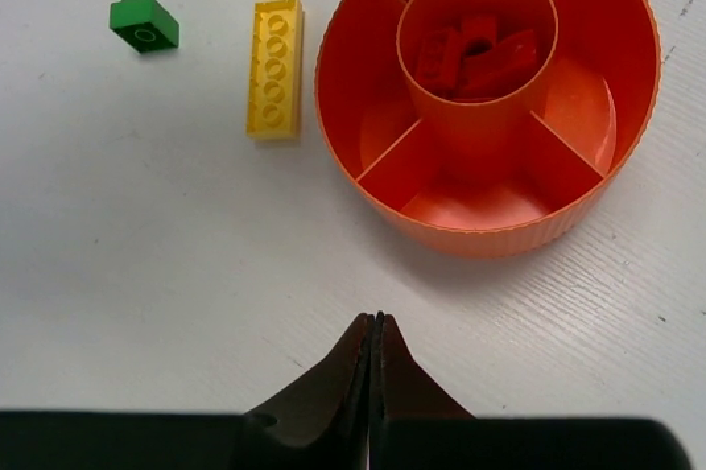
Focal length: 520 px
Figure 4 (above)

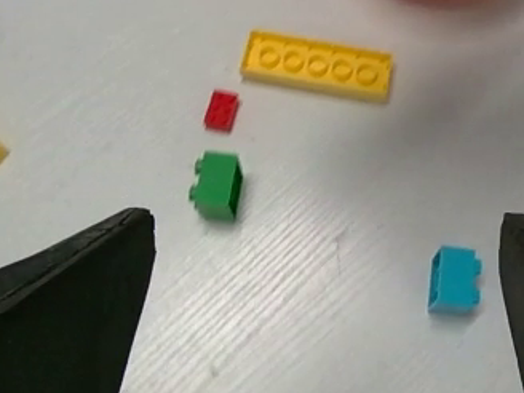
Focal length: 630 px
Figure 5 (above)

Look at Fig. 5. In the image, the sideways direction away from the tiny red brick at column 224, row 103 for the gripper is right.
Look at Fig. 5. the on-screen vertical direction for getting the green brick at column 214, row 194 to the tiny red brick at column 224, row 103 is up
